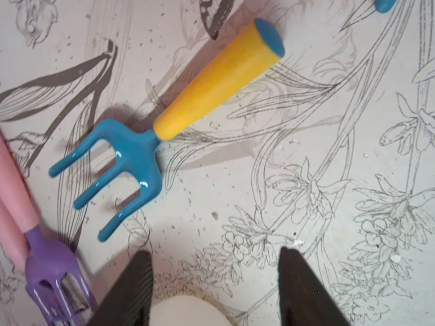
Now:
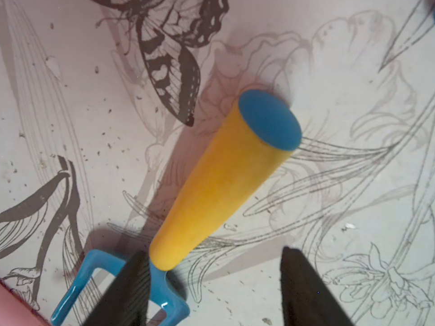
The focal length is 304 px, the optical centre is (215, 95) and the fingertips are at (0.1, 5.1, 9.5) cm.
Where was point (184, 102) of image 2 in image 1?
[216, 21]
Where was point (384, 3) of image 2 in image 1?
out of view
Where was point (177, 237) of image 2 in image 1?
[182, 108]
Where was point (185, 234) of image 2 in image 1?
[190, 105]
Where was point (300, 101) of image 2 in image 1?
[289, 39]
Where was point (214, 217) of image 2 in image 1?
[216, 93]
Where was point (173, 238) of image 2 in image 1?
[178, 108]
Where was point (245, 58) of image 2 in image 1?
[264, 1]
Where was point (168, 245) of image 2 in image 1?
[172, 114]
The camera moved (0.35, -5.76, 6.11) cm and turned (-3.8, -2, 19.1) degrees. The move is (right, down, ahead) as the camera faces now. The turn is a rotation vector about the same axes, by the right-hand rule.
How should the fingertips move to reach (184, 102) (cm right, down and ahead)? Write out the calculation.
In image 1: (216, 21)
Lens distortion: small
Corrected for the turn = (216, 21) rotated by (3.8, 2, -19.1) degrees = (198, 2)
Shift in y = 2 - 102 = -100 px
Pixels from centre = 2 - 95 = -93 px
Depth = (focal length * move down - pixels from centre * move ahead) / shift = (304 * (-5.76) - (-93) * 6.11) / (-100) = (-1751.04 - (-568.23)) / (-100) = -1182.81 / (-100) = 11.8 cm
Right of the camera = (x - centre x) * depth / focal length = (184 - 215) * 11.8 / 304 = -1.2 cm
Down from the camera = (y - centre y) * depth / focal length = (102 - 95) * 11.8 / 304 = 0.3 cm
Offset = (right, down, depth) - fingertips = (-1.2, 0.3, 11.8) - (0.1, 5.1, 9.5) = (-1.3, -4.8, 2.3) cm
Is that point where the fingertips would close? no
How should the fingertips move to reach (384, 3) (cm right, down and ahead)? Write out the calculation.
In image 1: out of view, so can't triangulate
Depth ≈ 9.2 cm
Right of the camera ≈ 5.1 cm
Down from the camera ≈ -2.6 cm
Offset = (right, down, depth) - fingertips = (5.1, -2.6, 9.2) - (0.1, 5.1, 9.5) = (5.0, -7.7, -0.3) cm
Is that point where the fingertips would close? no
